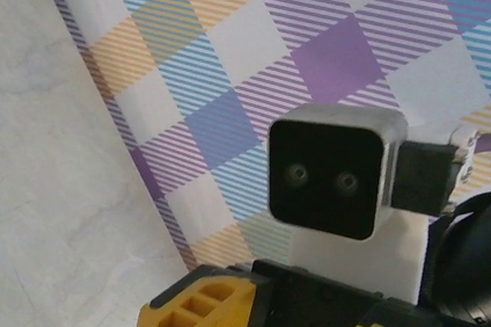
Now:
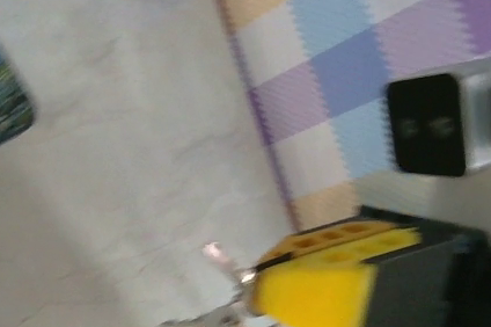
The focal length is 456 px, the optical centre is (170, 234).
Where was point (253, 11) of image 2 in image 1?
[128, 76]
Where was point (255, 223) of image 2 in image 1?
[154, 281]
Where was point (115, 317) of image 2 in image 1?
out of view
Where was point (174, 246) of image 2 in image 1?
out of view
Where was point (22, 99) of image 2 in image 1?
out of view
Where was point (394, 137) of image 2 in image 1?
moved
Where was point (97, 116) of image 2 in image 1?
out of view
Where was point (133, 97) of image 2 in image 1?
[20, 193]
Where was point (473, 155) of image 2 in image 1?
moved
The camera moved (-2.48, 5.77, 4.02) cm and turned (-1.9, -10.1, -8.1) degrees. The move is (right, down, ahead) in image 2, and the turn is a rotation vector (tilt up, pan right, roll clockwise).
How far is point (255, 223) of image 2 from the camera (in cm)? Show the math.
Match in image 1: (154, 281)
Lens distortion: small
With the camera's turn undone = (154, 281) rotated by (1.9, 10.1, 8.1) degrees = (229, 269)
Disparity in y = 269 - 223 = 46 px
Pixels from centre = 269 - 234 = 35 px
Depth = (focal length * move down - pixels from centre * move ahead) / disparity = (456 * 5.77 - 35 * 4.02) / 46 = (2631.12 - 140.7) / 46 = 2490.42 / 46 = 54.1 cm
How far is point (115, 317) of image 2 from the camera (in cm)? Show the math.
Match in image 1: out of view, so can't triangulate
Depth ~ 34.3 cm
